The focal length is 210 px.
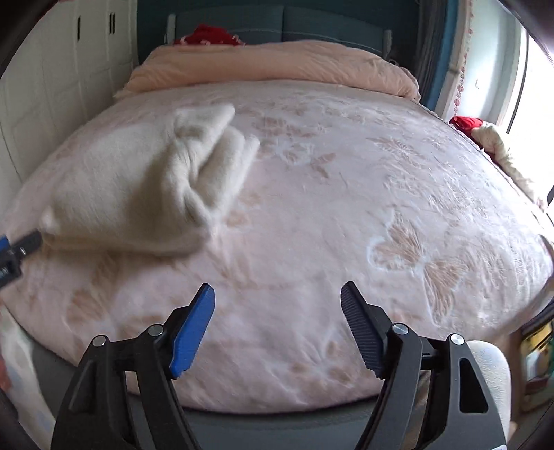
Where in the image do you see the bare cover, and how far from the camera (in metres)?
[329, 207], 0.230 metres

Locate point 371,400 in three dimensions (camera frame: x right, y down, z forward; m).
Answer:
(0.067, 0.119, 0.107)

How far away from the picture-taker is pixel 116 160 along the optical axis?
0.560 ft

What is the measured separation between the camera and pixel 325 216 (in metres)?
0.22

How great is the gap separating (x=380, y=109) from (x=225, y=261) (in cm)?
75.0

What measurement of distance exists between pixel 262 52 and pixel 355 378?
1102 millimetres

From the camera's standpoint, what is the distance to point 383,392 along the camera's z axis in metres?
0.04

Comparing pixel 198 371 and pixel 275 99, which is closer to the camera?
pixel 198 371

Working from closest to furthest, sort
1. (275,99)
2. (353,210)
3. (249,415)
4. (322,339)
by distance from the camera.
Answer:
(249,415) → (322,339) → (353,210) → (275,99)

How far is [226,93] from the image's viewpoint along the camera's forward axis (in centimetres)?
57.2

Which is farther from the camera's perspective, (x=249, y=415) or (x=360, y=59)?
(x=360, y=59)

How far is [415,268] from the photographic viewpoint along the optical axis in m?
0.18

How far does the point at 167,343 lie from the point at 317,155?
309mm

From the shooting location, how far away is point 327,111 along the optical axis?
1.580 feet

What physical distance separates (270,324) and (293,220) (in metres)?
0.11

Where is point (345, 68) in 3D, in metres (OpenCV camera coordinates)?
(0.355, -0.847, 0.824)

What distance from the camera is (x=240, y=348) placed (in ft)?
0.44

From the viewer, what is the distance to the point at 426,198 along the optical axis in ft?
0.86
